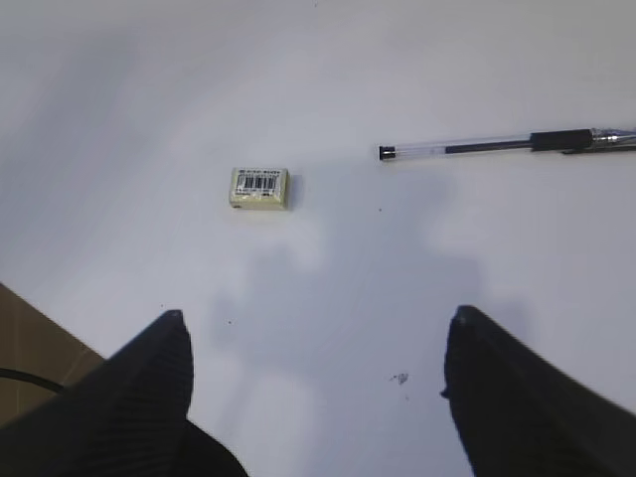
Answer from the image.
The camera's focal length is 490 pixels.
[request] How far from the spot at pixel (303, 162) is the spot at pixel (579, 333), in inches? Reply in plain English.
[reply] Straight line: 6.7 inches.
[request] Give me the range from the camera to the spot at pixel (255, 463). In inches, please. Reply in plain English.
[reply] I'd say 9.3 inches.
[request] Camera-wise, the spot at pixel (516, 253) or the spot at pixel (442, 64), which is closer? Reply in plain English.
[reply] The spot at pixel (516, 253) sits closer.
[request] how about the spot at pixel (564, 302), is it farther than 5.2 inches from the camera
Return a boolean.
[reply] True
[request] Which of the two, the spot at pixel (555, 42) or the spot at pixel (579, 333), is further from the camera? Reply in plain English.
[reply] The spot at pixel (555, 42) sits farther back.
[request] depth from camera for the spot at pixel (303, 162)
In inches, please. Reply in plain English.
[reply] 11.3 inches from the camera.
